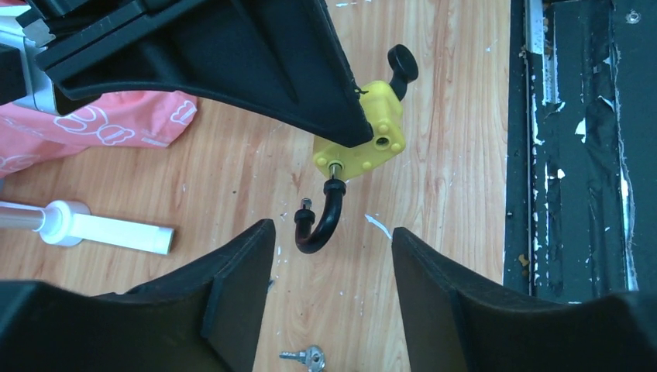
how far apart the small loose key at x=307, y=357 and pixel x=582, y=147 Looks like 0.306m.
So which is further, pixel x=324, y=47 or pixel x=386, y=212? Farther: pixel x=386, y=212
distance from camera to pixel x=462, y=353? Roughly 0.066m.
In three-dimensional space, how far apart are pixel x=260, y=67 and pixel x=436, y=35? The distance is about 0.282m.
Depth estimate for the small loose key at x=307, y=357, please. 0.312m or so.
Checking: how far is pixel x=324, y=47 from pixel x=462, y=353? Close to 0.106m.
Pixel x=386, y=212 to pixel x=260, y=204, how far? 0.139m
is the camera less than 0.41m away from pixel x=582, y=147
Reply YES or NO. YES.
